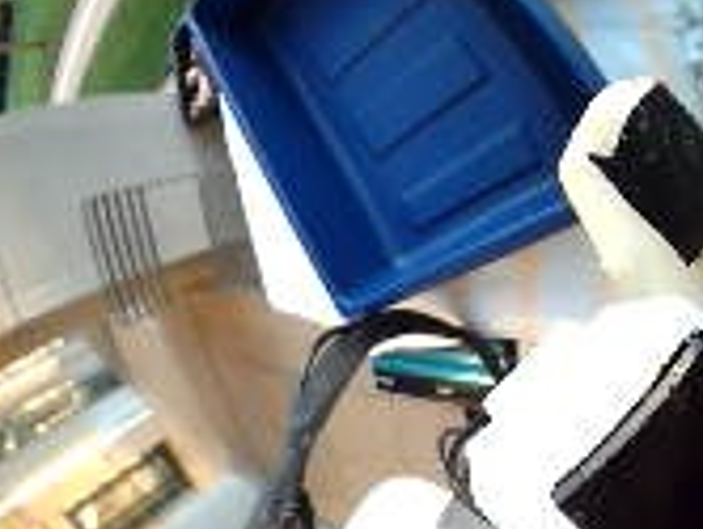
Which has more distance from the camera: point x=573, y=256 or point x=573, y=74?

point x=573, y=256

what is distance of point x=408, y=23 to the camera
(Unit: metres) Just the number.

0.251

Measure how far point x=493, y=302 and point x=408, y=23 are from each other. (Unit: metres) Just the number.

0.270

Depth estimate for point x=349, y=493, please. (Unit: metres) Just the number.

2.032

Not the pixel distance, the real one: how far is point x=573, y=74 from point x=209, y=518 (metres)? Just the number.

4.615

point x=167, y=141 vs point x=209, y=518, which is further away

point x=209, y=518

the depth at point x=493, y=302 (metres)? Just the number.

0.288

